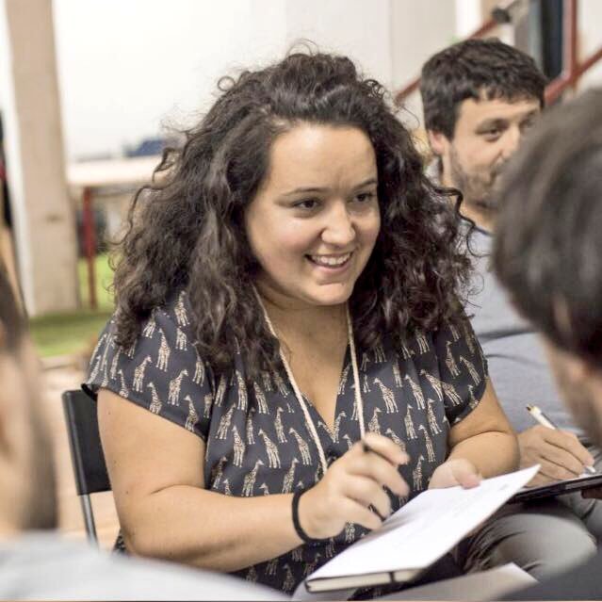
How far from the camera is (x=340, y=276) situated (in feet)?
6.54

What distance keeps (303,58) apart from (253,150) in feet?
0.72

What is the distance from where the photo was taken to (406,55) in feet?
27.9

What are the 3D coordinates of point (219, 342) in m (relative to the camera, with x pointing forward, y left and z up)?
(1.93, 0.14, -0.07)

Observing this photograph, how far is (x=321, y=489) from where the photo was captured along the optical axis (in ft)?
5.51

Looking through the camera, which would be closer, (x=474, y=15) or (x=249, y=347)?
(x=249, y=347)

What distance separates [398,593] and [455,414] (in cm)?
47

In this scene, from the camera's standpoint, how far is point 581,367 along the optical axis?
983mm

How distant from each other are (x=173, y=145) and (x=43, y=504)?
1540mm

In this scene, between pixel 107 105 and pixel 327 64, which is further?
pixel 107 105

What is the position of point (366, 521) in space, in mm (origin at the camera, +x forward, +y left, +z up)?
(1650, -99, -331)

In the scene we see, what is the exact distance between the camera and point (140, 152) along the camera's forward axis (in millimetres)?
8859

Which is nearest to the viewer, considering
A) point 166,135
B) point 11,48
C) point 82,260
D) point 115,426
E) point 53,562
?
point 53,562

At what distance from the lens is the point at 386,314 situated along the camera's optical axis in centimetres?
211

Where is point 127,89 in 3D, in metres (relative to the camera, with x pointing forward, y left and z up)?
(8.63, 1.36, 1.66)

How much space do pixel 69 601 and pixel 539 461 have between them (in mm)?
1673

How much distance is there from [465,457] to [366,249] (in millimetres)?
427

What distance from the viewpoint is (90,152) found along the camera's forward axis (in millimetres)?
9273

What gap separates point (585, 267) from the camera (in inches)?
36.4

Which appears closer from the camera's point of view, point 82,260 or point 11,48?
point 11,48

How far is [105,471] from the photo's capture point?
2.24 m

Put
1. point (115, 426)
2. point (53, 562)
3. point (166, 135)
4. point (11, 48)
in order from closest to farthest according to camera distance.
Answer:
point (53, 562), point (115, 426), point (166, 135), point (11, 48)

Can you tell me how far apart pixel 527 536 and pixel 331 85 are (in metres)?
0.95
